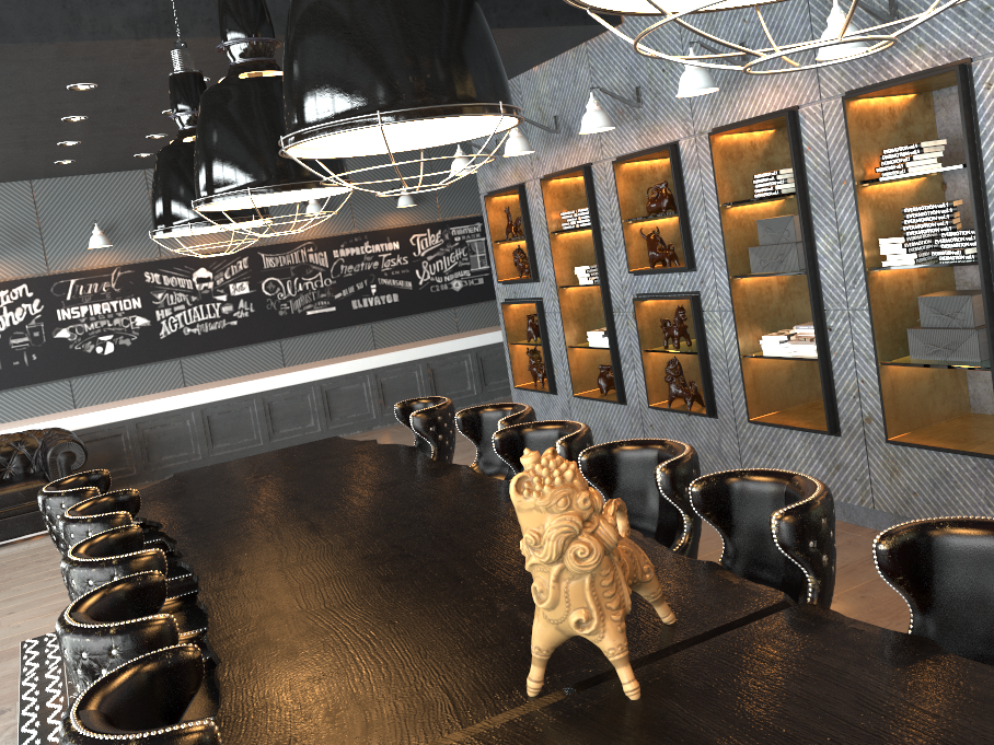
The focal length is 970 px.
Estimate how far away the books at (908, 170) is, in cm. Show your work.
Opposite edges: (878, 178), (944, 168)
Actual span ≈ 33.1 cm
Apparent span = sqrt((944 - 878)^2 + (178 - 168)^2) = 67 px
Depth = focal length * actual span / apparent span = 970 * 33.1 / 67 = 479.2 cm
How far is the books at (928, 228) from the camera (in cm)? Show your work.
Opposite edges: (903, 232), (961, 225)
Actual span ≈ 28.8 cm
Apparent span = sqrt((961 - 903)^2 + (232 - 225)^2) = 58 px
Depth = focal length * actual span / apparent span = 970 * 28.8 / 58 = 481.7 cm
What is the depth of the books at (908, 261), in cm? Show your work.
Opposite edges: (881, 267), (936, 264)
Actual span ≈ 27.7 cm
Apparent span = sqrt((936 - 881)^2 + (267 - 264)^2) = 55 px
Depth = focal length * actual span / apparent span = 970 * 27.7 / 55 = 488.5 cm
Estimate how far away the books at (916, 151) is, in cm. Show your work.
Opposite edges: (882, 153), (944, 148)
Actual span ≈ 31.3 cm
Apparent span = sqrt((944 - 882)^2 + (153 - 148)^2) = 62 px
Depth = focal length * actual span / apparent span = 970 * 31.3 / 62 = 489.7 cm
